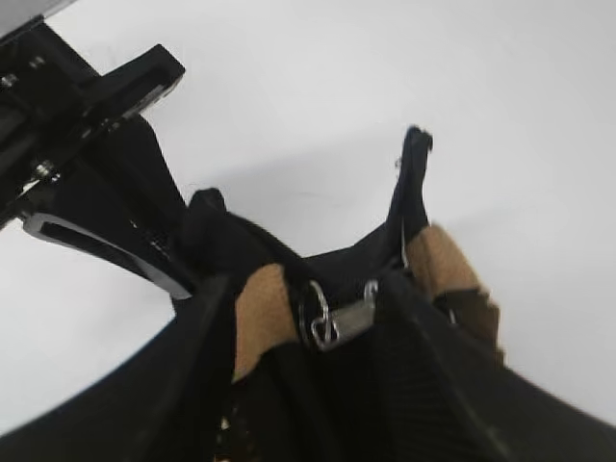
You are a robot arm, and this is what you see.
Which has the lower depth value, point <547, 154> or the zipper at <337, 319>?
the zipper at <337, 319>
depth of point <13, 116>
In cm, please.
17.1 centimetres
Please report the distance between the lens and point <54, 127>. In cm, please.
17.9 centimetres
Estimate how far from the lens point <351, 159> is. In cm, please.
38.9 centimetres
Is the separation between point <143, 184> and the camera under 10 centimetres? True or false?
false
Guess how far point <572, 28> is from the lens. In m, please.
0.455 metres
